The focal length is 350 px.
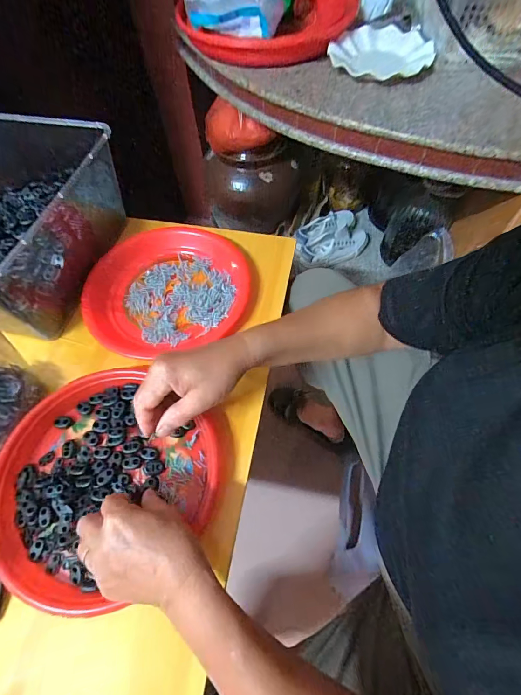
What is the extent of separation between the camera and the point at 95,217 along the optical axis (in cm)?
52.9

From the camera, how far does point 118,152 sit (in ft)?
3.052

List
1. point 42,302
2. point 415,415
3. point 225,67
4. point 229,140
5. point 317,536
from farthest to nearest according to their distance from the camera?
point 229,140 → point 317,536 → point 225,67 → point 42,302 → point 415,415

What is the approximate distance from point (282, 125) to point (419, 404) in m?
0.577

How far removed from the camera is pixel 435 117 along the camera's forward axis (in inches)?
22.19

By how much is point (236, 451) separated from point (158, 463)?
0.089 metres

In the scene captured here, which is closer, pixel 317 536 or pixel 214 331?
pixel 214 331

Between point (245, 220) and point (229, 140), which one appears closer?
point (229, 140)

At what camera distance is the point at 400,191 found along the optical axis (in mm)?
1128

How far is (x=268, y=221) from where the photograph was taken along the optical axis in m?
1.113

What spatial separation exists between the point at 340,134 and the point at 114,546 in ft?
2.179

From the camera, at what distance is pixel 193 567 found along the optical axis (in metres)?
0.280

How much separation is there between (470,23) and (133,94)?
2.206 feet

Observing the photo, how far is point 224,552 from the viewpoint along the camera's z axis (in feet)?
1.197

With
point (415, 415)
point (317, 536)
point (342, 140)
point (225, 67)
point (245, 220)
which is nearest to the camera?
point (415, 415)

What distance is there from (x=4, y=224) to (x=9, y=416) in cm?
26.9

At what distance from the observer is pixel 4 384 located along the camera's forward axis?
42.6 cm

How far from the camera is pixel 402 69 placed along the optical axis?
0.620 meters

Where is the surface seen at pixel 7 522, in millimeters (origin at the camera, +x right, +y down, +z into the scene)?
(-265, 184, 366)

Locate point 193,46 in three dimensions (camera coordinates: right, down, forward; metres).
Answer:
(-0.136, -0.608, 0.706)

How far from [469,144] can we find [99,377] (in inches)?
24.87

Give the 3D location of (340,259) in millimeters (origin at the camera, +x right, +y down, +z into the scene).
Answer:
(250, -277, 1092)
